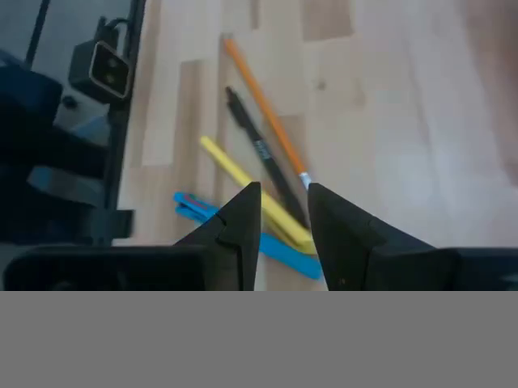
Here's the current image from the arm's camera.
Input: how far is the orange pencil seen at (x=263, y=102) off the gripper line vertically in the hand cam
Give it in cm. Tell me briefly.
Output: Estimate: 1.0 cm up.
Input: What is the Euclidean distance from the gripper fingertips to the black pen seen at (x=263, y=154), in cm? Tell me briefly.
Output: Around 11.4 cm to the black pen seen at (x=263, y=154).
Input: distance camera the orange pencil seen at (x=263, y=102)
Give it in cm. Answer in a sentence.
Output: That's 24.2 cm.
